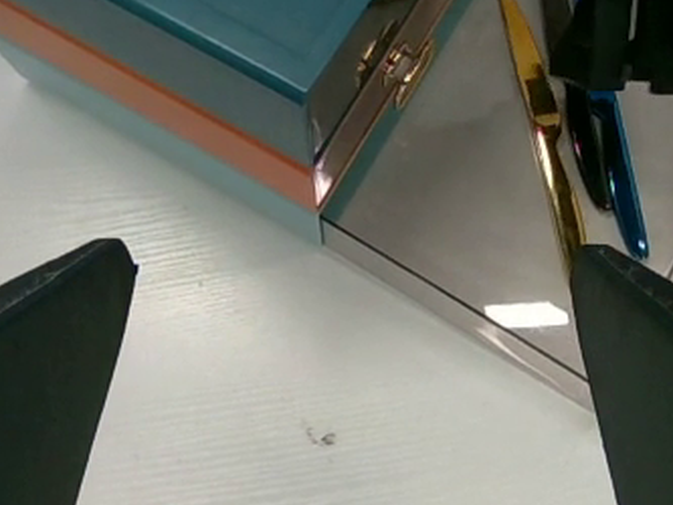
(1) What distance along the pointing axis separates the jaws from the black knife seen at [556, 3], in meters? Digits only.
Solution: 0.352
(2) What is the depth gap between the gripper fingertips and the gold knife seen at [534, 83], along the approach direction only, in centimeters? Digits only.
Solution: 29.5
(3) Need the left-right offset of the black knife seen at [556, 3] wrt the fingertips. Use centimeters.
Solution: 12.5 right
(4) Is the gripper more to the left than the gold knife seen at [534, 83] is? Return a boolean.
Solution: true
